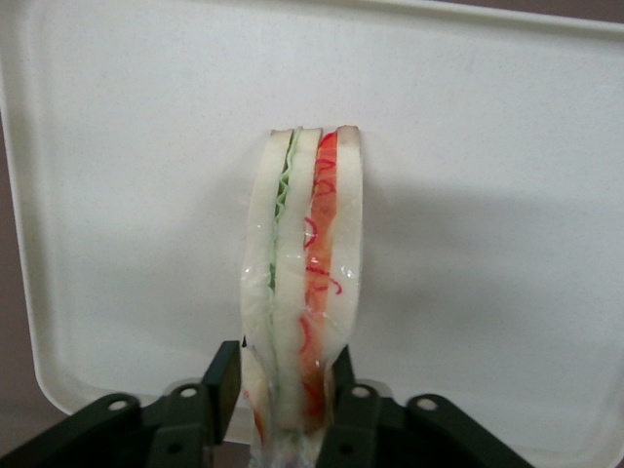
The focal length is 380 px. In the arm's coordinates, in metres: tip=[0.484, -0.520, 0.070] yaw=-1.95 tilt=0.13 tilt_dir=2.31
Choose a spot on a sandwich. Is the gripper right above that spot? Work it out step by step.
Sandwich: at (302, 282)
Going straight down, the gripper lands at: (286, 360)
Gap right in the picture ≈ 0.009 m
Gap up in the picture ≈ 0.040 m
Picture right, in the arm's axes = (cos(yaw), sin(yaw)) = (cos(-1.95), sin(-1.95)) = (-0.370, -0.929)
Picture up, in the arm's axes = (-sin(yaw), cos(yaw)) = (0.929, -0.370)
Move = gap right × picture right + gap up × picture up = 0.009 × (-0.370, -0.929) + 0.040 × (0.929, -0.370) = (0.034, -0.023) m
Target = tip + move = (0.484, -0.520) + (0.034, -0.023) = (0.518, -0.543) m
Length of the move = √(0.034² + (-0.023)²) = 0.041 m
Lined up (within 0.02 m)? 0.041 ≥ 0.02, so no
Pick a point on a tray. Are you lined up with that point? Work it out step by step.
Tray: at (507, 146)
Going straight down, the gripper lands at: (286, 360)
Gap right in the picture ≈ 0.109 m
Gap up in the picture ≈ 0.085 m
Picture right, in the arm's axes = (cos(yaw), sin(yaw)) = (cos(-1.95), sin(-1.95)) = (-0.370, -0.929)
Picture up, in the arm's axes = (-sin(yaw), cos(yaw)) = (0.929, -0.370)
Move = gap right × picture right + gap up × picture up = 0.109 × (-0.370, -0.929) + 0.085 × (0.929, -0.370) = (0.039, -0.133) m
Target = tip + move = (0.484, -0.520) + (0.039, -0.133) = (0.523, -0.653) m
Length of the move = √(0.039² + (-0.133)²) = 0.139 m
Lined up (within 0.02 m)? 0.139 ≥ 0.02, so no
